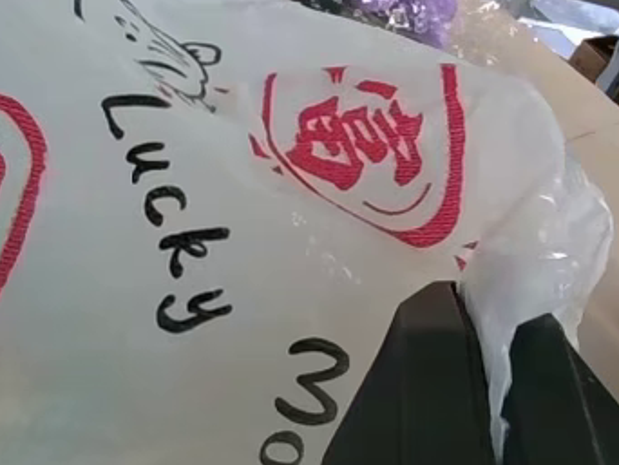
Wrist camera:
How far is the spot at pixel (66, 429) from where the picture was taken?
10.6 centimetres.
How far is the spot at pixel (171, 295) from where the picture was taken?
11.1 centimetres.
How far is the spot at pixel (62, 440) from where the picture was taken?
10.6 centimetres.
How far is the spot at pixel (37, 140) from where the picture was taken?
12.0 centimetres.
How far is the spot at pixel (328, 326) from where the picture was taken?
11.2 centimetres.
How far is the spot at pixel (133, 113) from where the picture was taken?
12.7 centimetres.
